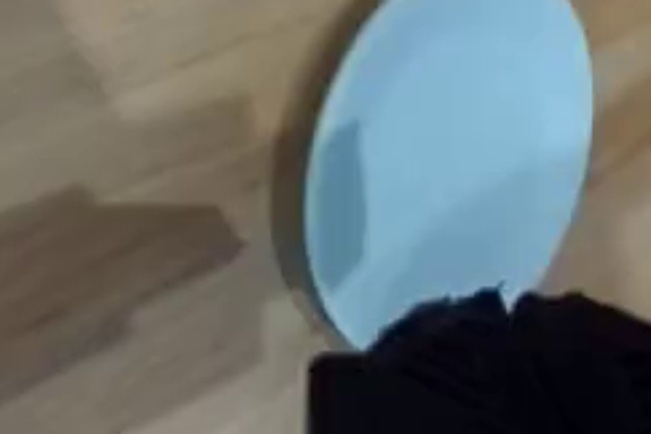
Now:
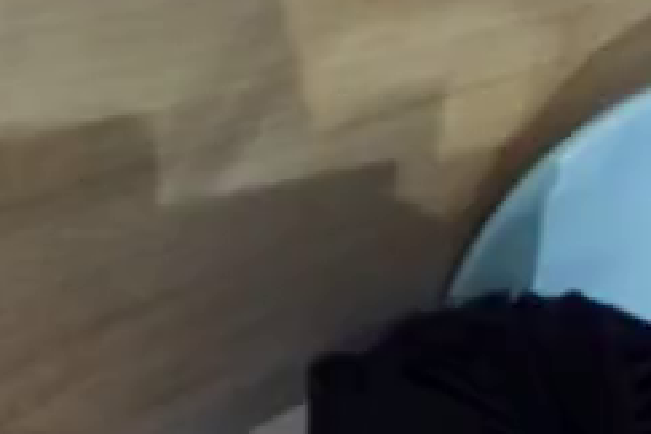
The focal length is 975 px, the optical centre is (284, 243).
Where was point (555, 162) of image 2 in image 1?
[334, 93]
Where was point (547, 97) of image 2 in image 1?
[331, 36]
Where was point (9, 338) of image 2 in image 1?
out of view
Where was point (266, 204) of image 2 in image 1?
[73, 157]
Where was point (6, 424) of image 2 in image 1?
out of view
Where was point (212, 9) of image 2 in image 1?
out of view
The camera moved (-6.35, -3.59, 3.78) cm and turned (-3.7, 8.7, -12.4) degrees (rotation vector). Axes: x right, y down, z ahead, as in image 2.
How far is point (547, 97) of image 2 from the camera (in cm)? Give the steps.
Same point in image 1: (331, 36)
Lens distortion: small
Corrected for the turn = (331, 36) rotated by (3.7, -8.7, 12.4) degrees = (234, -31)
Parallax in x = 234 − 547 = -313 px
Pixels from centre = 234 − 284 = -50 px
Depth = (focal length × move right − pixels from centre × move ahead) / parallax = (975 × (-6.35) − (-50) × 3.78) / (-313) = (-6191.25 − (-189)) / (-313) = -6002.25 / (-313) = 19.2 cm
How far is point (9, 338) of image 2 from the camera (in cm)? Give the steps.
Same point in image 1: out of view, so can't triangulate
Estimated depth ≈ 12.8 cm
